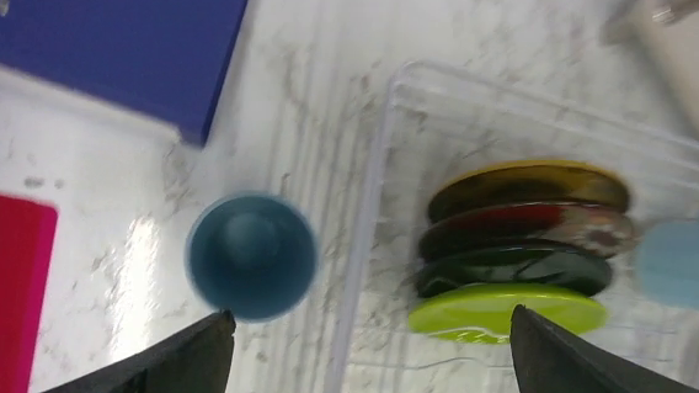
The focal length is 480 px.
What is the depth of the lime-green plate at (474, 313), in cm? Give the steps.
Actual span ≈ 13.7 cm
Edges: (410, 313), (606, 313)
Span in pixels = 606 - 410 = 196 px
Distance from the camera = focal length × actual span / span in pixels = 480 × 13.7 / 196 = 33.6 cm
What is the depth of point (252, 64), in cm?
37.0
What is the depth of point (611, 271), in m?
0.33
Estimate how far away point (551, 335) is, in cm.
11.5
